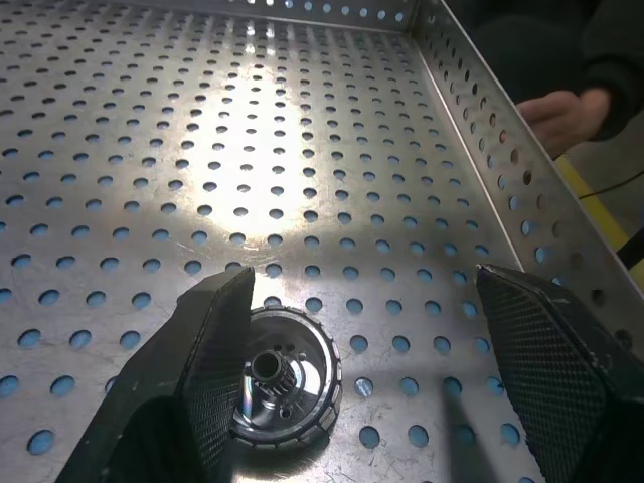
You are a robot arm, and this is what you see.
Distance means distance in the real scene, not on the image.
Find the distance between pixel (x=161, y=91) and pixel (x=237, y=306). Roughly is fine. My estimate is 19 centimeters.
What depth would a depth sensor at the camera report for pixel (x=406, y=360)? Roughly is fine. About 13 centimeters from the camera.
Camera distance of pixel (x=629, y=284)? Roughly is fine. Looks like 13 centimeters.
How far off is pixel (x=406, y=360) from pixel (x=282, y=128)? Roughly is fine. roughly 14 centimeters
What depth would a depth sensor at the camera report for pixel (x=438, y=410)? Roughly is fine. Approximately 12 centimeters.
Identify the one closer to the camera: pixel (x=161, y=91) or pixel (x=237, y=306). The nearer one is pixel (x=237, y=306).
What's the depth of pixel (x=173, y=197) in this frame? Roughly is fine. 17 centimeters from the camera.
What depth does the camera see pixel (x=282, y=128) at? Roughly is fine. Maybe 22 centimeters.
